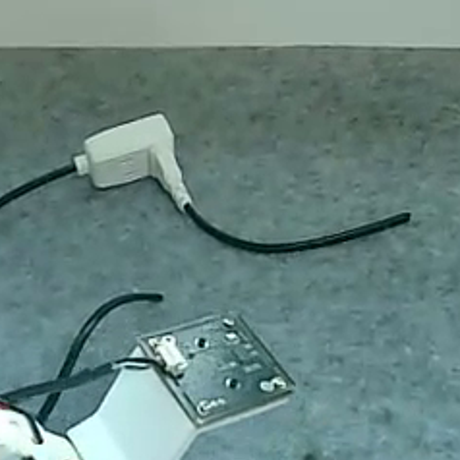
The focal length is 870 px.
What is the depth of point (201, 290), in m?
0.430
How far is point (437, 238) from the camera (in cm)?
42.3
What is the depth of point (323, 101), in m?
0.498
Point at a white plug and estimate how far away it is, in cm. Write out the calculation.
Position in the image: (120, 155)
Edge pixels: (94, 182), (174, 160)
Span in pixels = sqrt((174 - 94)**2 + (182 - 160)**2) = 83 px
Physical span ~ 4.6 cm
Depth = focal length * physical span / span in pixels = 870 * 4.6 / 83 = 48.2 cm
